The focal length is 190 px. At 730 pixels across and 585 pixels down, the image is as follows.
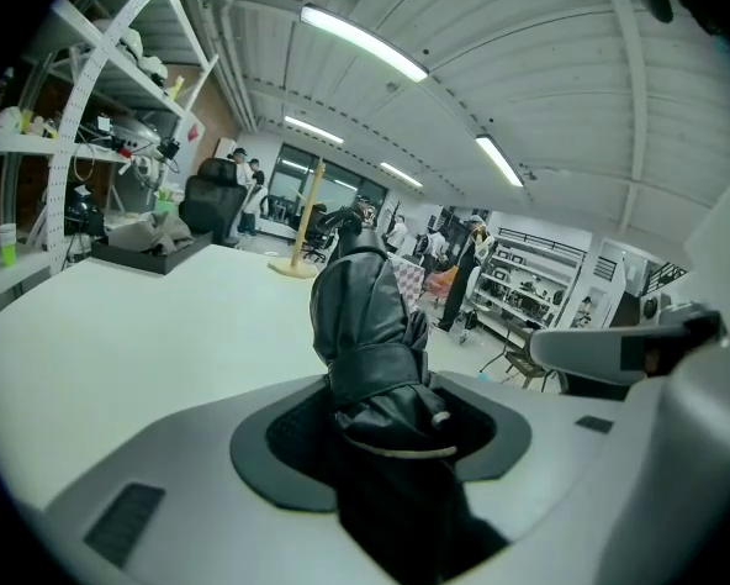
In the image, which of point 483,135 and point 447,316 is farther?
point 447,316

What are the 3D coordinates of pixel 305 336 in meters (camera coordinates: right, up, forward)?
(-0.098, -0.072, 0.296)

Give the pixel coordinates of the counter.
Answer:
(130, 327)

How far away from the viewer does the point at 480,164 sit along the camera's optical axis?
100.30 inches

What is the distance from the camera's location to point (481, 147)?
6.807ft

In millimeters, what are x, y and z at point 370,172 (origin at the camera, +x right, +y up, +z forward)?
(115, 3165, 4350)

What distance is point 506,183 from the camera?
8.722 ft

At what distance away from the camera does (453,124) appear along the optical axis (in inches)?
73.43

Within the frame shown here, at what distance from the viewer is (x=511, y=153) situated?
1839mm

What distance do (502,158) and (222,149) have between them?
4541 mm

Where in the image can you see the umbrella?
(369, 340)

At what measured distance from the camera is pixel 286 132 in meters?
3.38

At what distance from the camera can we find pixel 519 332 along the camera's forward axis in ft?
4.70

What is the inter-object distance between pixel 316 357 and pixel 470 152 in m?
3.66

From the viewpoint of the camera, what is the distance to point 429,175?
3922mm

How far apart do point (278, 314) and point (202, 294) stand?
0.15 m

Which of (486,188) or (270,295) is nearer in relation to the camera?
(270,295)

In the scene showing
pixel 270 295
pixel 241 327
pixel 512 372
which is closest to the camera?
pixel 241 327

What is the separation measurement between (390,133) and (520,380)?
175.41 inches
